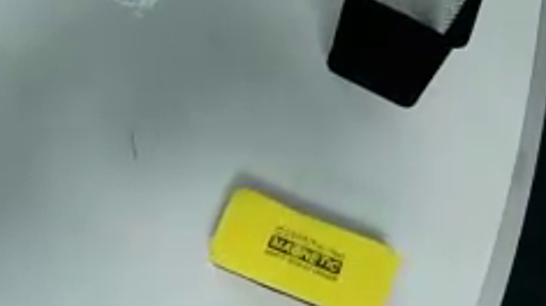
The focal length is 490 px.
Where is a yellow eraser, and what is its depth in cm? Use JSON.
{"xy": [285, 251], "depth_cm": 28.1}
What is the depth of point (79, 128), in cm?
32.8
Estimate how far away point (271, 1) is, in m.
0.372
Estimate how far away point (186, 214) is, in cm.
31.2
